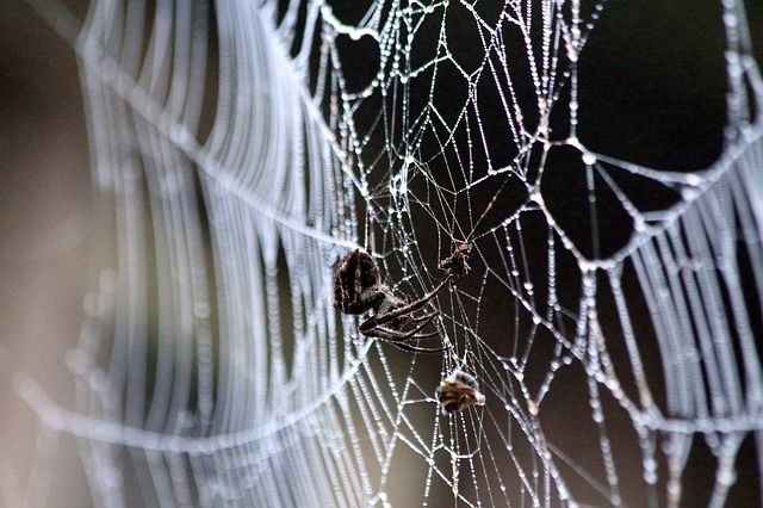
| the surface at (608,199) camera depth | 0.210 m |
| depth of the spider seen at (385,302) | 0.248 m |
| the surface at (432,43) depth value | 0.253 m |
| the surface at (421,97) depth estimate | 0.257 m |
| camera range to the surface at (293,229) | 0.325 m |
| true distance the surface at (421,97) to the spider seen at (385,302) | 0.038 m |
